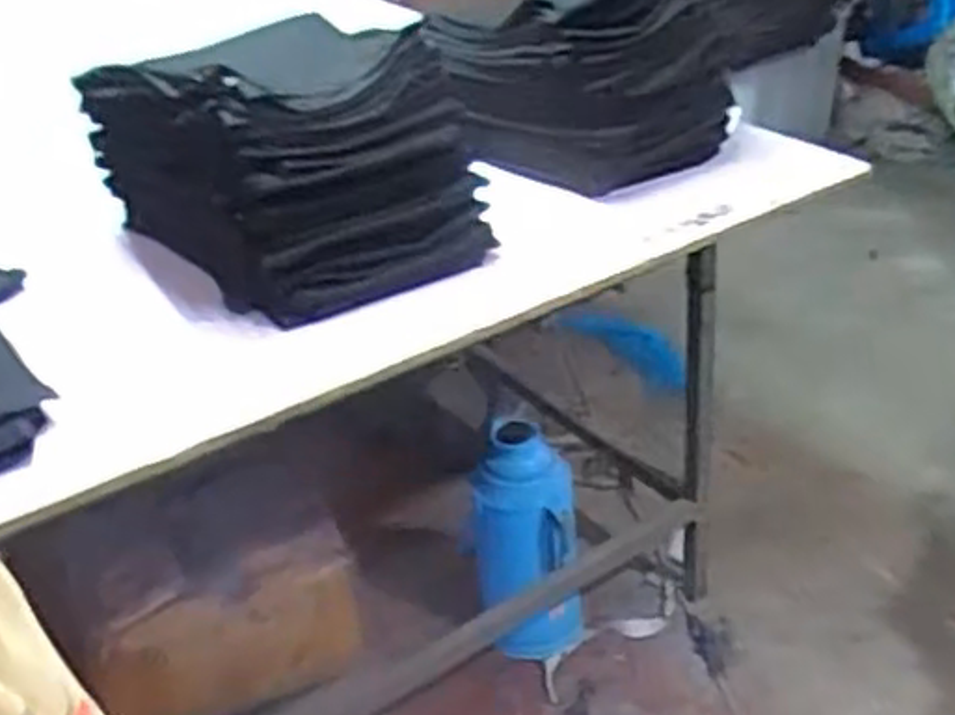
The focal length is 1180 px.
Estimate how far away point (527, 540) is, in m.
1.755
